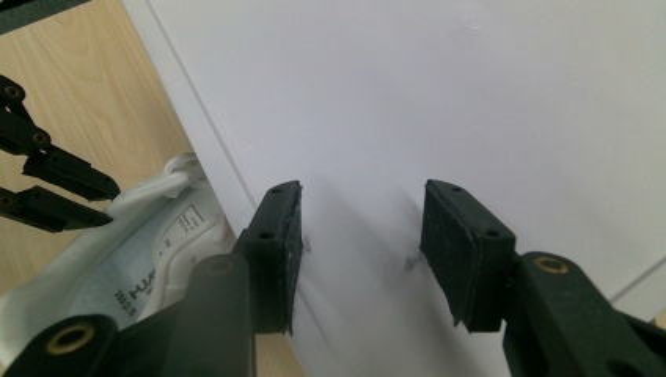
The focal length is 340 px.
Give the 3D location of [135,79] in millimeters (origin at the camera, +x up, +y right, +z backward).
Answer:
(109, -197, -340)

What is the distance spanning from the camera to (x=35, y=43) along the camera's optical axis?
13.94 inches

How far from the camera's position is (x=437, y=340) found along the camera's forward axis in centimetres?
9.6

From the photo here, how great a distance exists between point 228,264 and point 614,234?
135 millimetres

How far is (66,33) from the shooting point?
1.179 feet

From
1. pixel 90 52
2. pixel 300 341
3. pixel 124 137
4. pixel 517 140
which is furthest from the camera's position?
pixel 90 52

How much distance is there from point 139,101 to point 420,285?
13.15 inches

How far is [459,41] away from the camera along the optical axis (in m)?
0.173

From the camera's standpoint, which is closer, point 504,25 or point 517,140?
point 517,140

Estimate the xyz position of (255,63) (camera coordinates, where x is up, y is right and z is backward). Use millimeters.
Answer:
(54, -33, -146)

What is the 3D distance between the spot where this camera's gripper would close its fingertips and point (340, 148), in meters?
0.028

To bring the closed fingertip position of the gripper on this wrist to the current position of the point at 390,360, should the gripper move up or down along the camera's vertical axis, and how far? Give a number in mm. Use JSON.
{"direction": "down", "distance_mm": 40}

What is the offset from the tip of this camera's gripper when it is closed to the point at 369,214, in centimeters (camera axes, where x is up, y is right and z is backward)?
(-0.2, 0.4, -0.3)

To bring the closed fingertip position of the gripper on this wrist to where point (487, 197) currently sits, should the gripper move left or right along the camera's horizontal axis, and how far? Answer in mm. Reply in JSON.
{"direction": "right", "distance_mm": 50}

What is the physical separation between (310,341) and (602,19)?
9.14 inches

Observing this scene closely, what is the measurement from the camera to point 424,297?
0.102m

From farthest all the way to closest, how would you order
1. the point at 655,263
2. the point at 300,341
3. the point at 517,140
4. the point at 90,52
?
the point at 90,52, the point at 517,140, the point at 655,263, the point at 300,341

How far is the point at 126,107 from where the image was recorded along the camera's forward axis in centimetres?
32.9

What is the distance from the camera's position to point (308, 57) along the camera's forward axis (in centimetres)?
15.6

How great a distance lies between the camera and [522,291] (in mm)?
65

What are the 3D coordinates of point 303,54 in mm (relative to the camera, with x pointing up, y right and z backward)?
(61, -13, -157)

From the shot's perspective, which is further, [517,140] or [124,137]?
[124,137]

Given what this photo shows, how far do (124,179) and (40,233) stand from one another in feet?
0.253

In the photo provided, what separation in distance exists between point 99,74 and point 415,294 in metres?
0.383

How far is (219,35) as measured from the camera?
0.152 m

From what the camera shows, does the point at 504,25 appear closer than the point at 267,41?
No

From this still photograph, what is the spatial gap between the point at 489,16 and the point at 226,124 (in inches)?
6.02
